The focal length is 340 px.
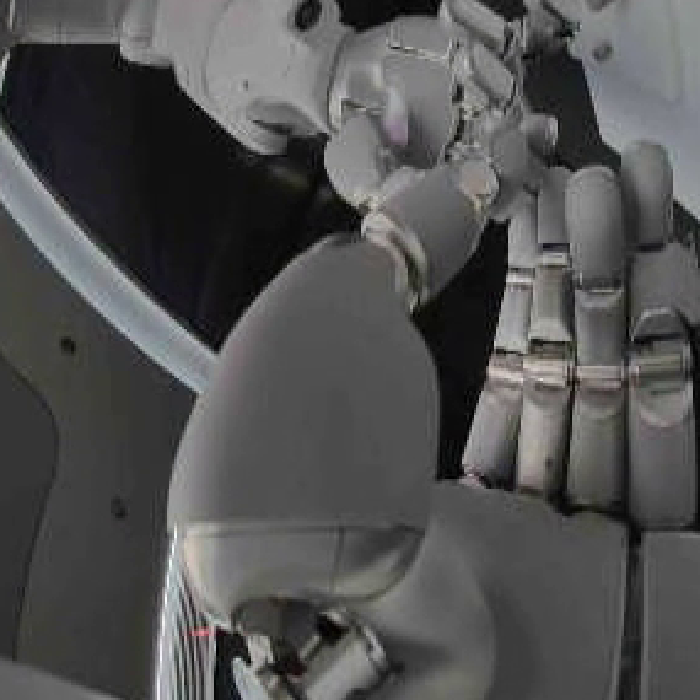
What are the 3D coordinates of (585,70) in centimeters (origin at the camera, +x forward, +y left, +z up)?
(23.0, -23.1, 23.4)

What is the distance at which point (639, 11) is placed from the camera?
10.7cm

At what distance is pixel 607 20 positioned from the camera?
14.1cm

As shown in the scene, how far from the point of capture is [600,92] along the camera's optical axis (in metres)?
0.229

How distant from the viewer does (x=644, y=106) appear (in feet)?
0.564

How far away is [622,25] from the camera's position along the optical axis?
0.129 metres

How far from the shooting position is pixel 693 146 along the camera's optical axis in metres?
0.134

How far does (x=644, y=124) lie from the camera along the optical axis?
18.5 cm

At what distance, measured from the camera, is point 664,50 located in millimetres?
107

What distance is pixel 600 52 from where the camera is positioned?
0.540 ft
